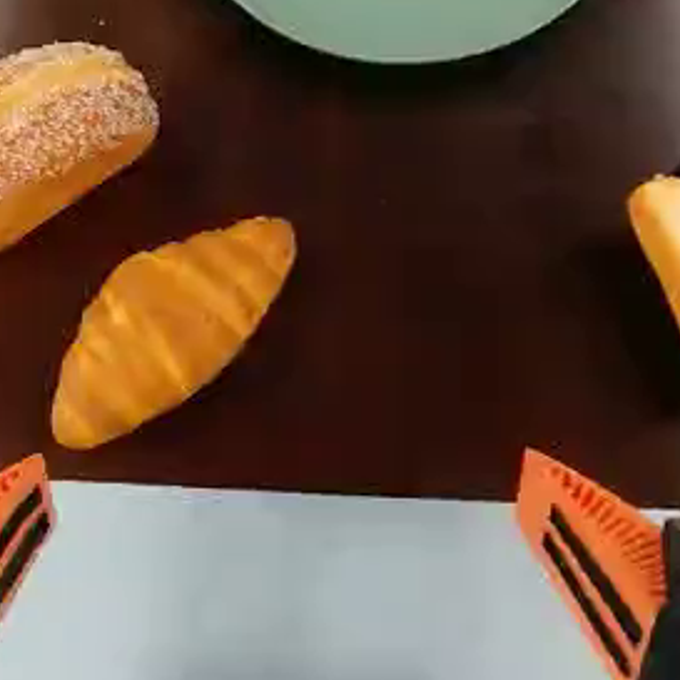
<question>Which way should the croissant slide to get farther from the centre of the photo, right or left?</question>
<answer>left</answer>
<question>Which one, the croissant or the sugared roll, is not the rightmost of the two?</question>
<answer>the sugared roll</answer>
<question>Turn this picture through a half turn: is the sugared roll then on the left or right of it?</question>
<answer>right</answer>
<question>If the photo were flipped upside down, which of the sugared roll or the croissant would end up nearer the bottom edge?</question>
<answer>the sugared roll</answer>
